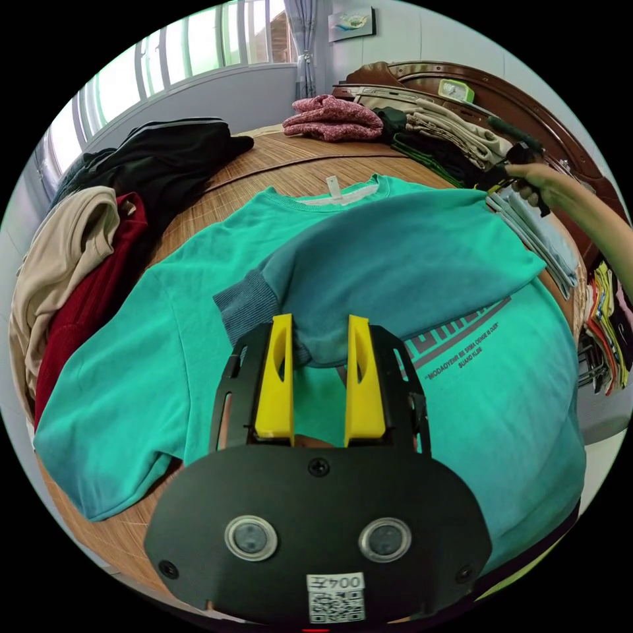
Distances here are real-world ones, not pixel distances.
how far apart point (371, 182) and point (437, 265)
Reply in plain English.
The vector from point (371, 182) to point (437, 265) has a length of 0.229 meters.

what depth is point (199, 202) at
Reply in plain English.
The camera is separated from point (199, 202) by 0.306 meters.

Estimate how far from the lens point (365, 179) is. Reply in plain English.
The camera is separated from point (365, 179) by 0.324 meters.

Give me the range from the camera to point (371, 182). Reply in plain English.
In camera coordinates, point (371, 182) has a depth of 0.296 meters.

How far back from the lens is point (178, 240)? Reply in plain English.
From where the picture was taken, point (178, 240) is about 0.253 meters away.

How far does point (179, 290) lie from the point of view of this shot? Reply in plain English.
Point (179, 290) appears at a camera distance of 0.188 meters.

What's the z-distance of point (397, 242) from the camera? Reply in plain English.
The camera sees point (397, 242) at a depth of 0.199 meters.

Between point (178, 240) and point (179, 290), how far is it? Reply in plain English.
In the real scene, point (179, 290) and point (178, 240) are separated by 0.144 meters, point to point.

